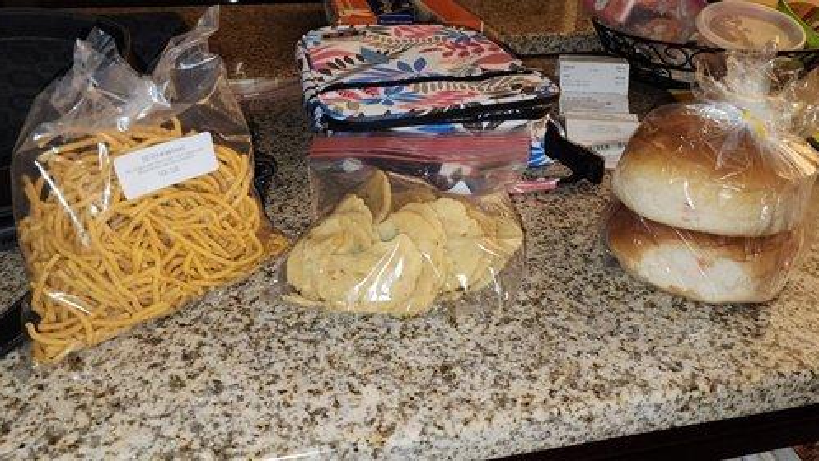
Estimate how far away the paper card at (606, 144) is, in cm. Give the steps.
Edge pixels: (564, 124), (639, 124)
True span ≈ 9.2 cm
Span in pixels = 639 - 564 = 75 px
Focal length ≈ 670 px
Distance from the camera = focal length · true span / span in pixels = 670 · 9.2 / 75 = 82.2 cm
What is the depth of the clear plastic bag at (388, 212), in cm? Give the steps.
Edge pixels: (283, 263), (520, 263)
True span ≈ 20.8 cm
Span in pixels = 520 - 283 = 237 px
Distance from the camera = focal length · true span / span in pixels = 670 · 20.8 / 237 = 58.8 cm
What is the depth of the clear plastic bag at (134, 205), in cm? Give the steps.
Edge pixels: (83, 40), (166, 315)
True span ≈ 22.9 cm
Span in pixels = √((166 - 83)² + (315 - 40)²) = 287 px
Distance from the camera = focal length · true span / span in pixels = 670 · 22.9 / 287 = 53.5 cm
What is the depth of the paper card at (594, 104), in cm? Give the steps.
Edge pixels: (558, 103), (629, 103)
True span ≈ 9.6 cm
Span in pixels = 629 - 558 = 71 px
Distance from the camera = focal length · true span / span in pixels = 670 · 9.6 / 71 = 90.6 cm
